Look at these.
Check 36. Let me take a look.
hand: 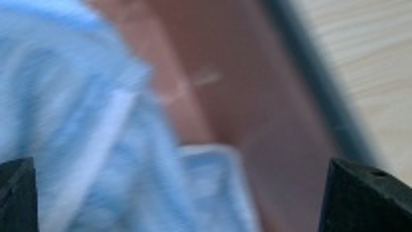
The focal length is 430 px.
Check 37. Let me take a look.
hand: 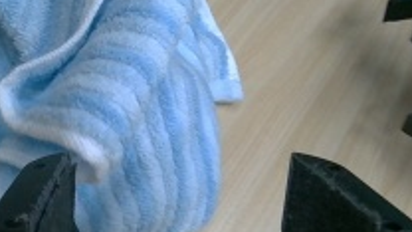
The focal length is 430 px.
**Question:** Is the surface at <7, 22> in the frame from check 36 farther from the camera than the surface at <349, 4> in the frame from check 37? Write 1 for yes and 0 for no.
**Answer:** 0

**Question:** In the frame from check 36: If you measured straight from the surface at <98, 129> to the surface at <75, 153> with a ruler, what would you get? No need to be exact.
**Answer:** 11mm

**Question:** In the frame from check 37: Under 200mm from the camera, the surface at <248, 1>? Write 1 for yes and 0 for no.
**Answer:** 0

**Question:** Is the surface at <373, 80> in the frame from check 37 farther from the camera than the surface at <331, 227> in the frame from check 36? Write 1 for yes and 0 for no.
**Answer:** 1

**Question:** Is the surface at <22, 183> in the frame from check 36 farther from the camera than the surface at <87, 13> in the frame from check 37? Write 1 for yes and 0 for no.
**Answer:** 0

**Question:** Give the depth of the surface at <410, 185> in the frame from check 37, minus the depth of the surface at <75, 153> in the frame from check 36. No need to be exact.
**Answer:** 145mm

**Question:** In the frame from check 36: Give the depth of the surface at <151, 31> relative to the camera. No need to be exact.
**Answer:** 237mm

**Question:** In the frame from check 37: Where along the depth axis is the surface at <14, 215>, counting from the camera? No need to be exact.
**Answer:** 68mm

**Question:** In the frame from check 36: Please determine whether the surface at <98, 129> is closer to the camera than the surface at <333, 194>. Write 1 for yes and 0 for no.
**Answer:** 0

